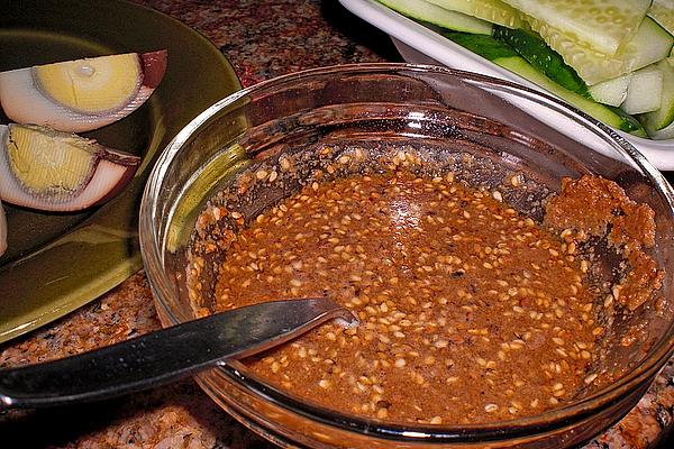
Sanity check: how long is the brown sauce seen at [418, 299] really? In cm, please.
10.9 cm
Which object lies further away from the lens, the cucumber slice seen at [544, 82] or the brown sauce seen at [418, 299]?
the cucumber slice
